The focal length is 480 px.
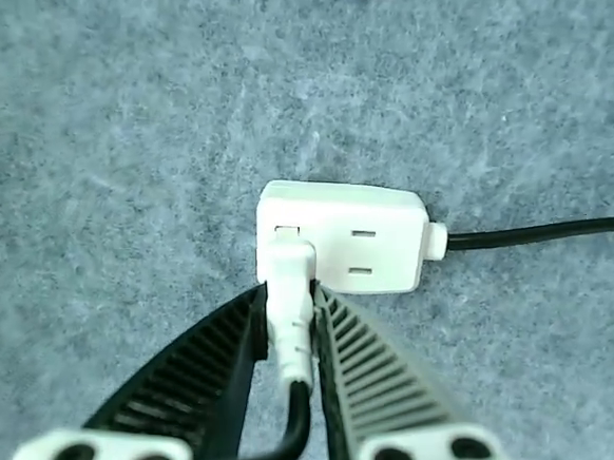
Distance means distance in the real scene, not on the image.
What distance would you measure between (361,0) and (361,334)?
8.9 centimetres

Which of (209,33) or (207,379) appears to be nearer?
(207,379)

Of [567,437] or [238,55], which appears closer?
[238,55]

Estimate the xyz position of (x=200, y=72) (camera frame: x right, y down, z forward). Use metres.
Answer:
(-0.031, -0.046, 0.140)

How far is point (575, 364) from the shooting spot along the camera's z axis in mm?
170

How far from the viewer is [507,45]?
133 millimetres

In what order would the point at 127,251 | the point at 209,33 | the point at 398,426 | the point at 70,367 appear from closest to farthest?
1. the point at 398,426
2. the point at 209,33
3. the point at 127,251
4. the point at 70,367

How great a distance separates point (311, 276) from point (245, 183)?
0.131ft

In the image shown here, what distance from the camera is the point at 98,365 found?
18.4cm

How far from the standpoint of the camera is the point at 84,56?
0.141 meters

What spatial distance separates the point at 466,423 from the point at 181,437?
0.048 metres

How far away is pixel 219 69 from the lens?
0.140m

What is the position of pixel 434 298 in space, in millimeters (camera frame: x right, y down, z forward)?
(44, 23, 164)

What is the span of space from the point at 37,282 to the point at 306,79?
4.75 inches

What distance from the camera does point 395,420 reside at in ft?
0.274

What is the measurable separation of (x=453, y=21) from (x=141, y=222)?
113 mm

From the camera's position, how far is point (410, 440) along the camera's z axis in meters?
0.076

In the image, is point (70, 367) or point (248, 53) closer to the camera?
point (248, 53)

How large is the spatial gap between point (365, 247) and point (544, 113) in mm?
65

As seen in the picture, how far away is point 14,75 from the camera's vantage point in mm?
144

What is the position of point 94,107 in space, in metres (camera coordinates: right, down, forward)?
(-0.065, -0.038, 0.146)

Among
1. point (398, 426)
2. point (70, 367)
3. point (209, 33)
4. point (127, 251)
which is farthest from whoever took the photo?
point (70, 367)

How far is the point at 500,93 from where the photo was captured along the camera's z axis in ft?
0.452
